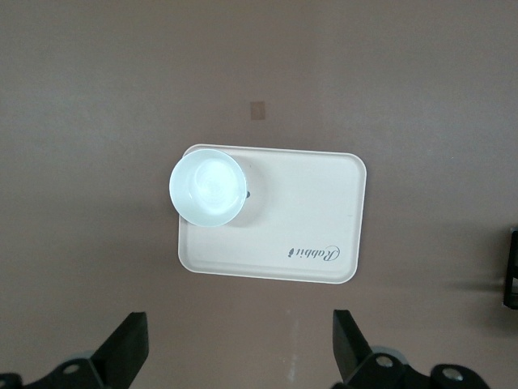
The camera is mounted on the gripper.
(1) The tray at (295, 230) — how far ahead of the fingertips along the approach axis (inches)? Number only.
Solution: 14.4
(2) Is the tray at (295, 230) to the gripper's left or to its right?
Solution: right
